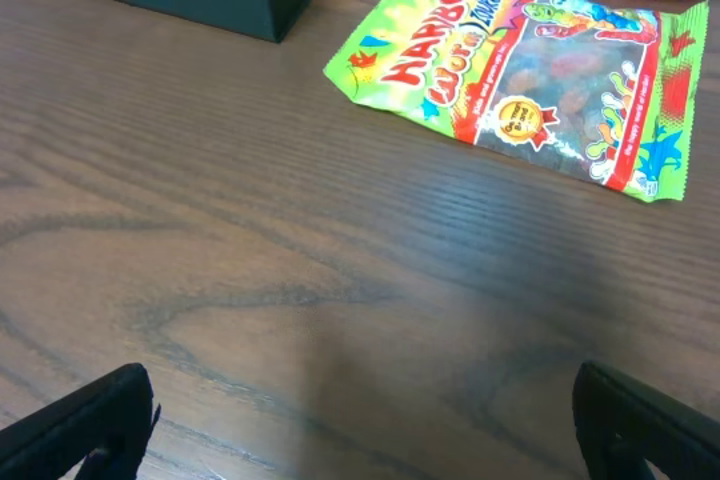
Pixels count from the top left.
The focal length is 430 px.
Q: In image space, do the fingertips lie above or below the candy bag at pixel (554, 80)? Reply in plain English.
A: In the photo, the fingertips are below the candy bag at pixel (554, 80).
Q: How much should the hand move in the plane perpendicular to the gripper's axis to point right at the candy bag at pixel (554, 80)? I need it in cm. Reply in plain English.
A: Move 10.2 cm right and 5.3 cm up.
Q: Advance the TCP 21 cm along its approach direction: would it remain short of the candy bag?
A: No.
